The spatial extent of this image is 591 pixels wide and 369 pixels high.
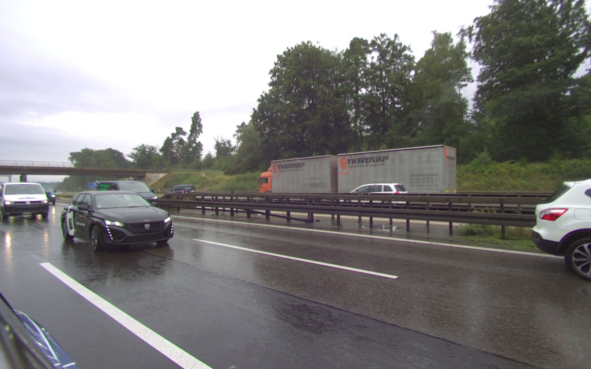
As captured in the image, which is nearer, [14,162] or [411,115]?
[411,115]

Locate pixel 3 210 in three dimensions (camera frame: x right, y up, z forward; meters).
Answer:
(-14.77, -1.27, 15.56)

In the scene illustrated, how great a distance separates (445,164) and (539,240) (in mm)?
16281

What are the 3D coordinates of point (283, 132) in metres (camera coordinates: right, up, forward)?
(-2.18, 9.25, 57.12)

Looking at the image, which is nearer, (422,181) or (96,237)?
(96,237)

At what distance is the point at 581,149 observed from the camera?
35.4 m

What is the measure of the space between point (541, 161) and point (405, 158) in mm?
25717

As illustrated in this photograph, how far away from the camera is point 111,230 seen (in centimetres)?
732

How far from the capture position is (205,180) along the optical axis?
69.2 m

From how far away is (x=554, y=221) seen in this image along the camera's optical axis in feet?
16.8

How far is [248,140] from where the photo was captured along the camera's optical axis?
240 feet

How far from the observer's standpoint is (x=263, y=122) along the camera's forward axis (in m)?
67.7

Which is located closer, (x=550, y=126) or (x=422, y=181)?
(x=422, y=181)

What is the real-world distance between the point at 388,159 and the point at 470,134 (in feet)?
81.6

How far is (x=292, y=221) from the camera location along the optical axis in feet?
44.6

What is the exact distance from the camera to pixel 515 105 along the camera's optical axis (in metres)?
34.2

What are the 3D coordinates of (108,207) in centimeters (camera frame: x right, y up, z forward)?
(-561, -66, 929)

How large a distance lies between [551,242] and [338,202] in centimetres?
900

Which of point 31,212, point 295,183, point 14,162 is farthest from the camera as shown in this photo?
point 14,162

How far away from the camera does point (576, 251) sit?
4948mm

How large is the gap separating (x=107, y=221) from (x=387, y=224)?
9121 mm

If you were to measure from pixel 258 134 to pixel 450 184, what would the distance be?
5603 cm

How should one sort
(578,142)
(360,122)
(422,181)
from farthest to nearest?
1. (360,122)
2. (578,142)
3. (422,181)
